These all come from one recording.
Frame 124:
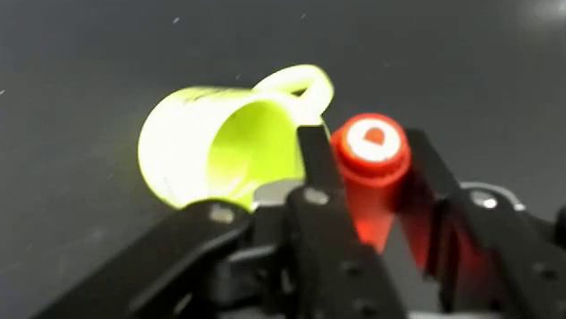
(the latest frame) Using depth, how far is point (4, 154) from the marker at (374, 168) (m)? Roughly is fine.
approximately 0.29 m
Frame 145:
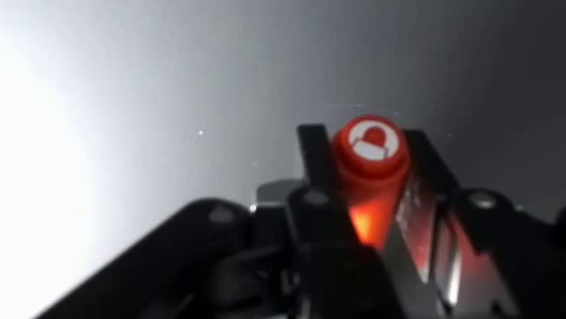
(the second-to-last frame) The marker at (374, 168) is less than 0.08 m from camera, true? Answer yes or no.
no
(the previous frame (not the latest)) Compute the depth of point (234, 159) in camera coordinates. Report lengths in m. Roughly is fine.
approximately 0.42 m
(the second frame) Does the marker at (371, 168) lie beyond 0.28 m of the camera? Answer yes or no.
no
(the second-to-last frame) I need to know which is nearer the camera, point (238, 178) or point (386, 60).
point (238, 178)
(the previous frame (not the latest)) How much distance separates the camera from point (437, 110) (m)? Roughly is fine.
approximately 0.56 m
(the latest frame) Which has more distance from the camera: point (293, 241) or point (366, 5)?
point (366, 5)
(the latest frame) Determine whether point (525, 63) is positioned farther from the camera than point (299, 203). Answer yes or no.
yes
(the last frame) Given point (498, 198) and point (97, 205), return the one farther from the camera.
point (97, 205)
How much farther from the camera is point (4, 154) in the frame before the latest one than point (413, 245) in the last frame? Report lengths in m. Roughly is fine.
0.22 m
